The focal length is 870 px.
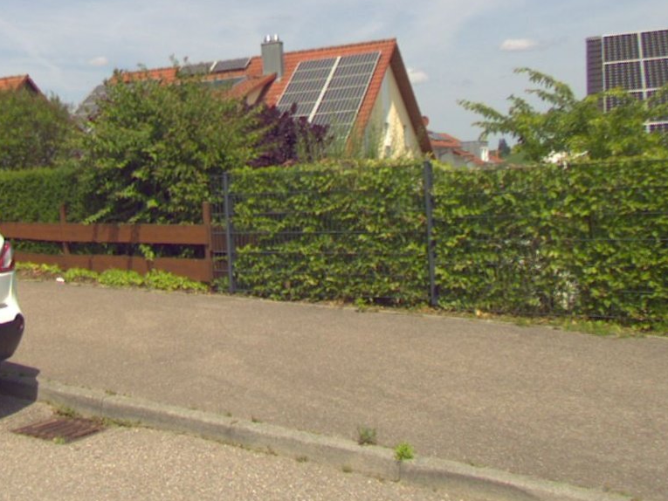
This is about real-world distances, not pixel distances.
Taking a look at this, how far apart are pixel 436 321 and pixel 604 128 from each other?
755 cm

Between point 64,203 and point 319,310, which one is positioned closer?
point 319,310

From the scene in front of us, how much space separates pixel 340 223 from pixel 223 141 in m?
1.74

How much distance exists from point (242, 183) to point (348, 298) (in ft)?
5.32

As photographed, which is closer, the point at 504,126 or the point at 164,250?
the point at 164,250

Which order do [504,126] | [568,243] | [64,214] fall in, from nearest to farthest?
[568,243]
[64,214]
[504,126]

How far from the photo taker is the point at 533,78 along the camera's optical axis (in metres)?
15.2

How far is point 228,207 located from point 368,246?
1.62m

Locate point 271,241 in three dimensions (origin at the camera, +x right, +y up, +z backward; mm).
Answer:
(-678, 89, -9388)

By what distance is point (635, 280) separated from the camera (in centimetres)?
767

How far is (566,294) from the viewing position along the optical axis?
7.83m

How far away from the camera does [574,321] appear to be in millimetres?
7574

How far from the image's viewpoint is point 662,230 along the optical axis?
750 centimetres

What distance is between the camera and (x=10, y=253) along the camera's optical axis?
533 cm

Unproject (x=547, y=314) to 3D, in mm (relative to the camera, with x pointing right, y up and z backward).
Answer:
(1730, -506, -7985)

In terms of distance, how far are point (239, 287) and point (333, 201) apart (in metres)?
1.48

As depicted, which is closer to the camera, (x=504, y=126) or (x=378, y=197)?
(x=378, y=197)

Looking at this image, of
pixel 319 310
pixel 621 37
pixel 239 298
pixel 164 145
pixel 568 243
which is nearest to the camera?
pixel 568 243

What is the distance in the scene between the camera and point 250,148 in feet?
35.3

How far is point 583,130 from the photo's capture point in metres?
15.5

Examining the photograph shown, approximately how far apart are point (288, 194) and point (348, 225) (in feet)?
2.42

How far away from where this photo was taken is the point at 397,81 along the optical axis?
1328 inches

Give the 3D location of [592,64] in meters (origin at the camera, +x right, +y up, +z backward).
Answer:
(7.64, 5.56, -28.56)
